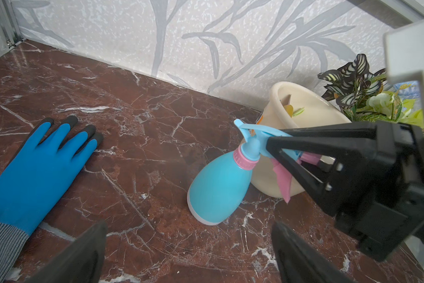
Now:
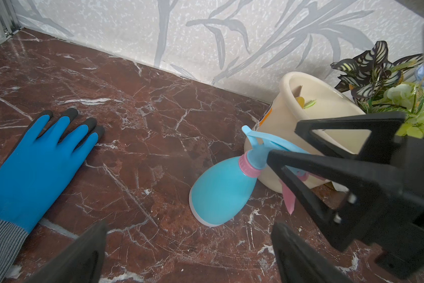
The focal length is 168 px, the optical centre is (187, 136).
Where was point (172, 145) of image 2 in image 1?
[168, 151]
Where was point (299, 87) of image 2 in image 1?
[289, 95]
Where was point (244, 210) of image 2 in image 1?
[238, 213]
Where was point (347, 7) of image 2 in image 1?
[331, 23]
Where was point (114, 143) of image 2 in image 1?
[112, 149]
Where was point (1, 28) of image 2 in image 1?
[4, 39]
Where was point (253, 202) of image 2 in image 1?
[247, 206]
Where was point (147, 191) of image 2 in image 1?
[144, 195]
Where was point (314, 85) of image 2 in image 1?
[302, 94]
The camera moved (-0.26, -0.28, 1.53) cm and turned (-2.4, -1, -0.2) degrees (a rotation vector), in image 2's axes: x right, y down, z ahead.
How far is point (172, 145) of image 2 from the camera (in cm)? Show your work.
Match in image 1: (168, 151)
Lens distortion: small
With the camera's turn undone = (168, 151) rotated by (2.4, 1, 0.2) degrees = (171, 144)
Parallax in x = 171 - 172 = -1 px, too small to triangulate
Depth by eye ≈ 37.2 cm
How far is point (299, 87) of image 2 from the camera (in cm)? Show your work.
Match in image 1: (289, 95)
Lens distortion: small
With the camera's turn undone = (289, 95) rotated by (2.4, 1, 0.2) degrees = (294, 87)
Parallax in x = 294 - 299 = -5 px, too small to triangulate
Depth by eye ≈ 37.5 cm
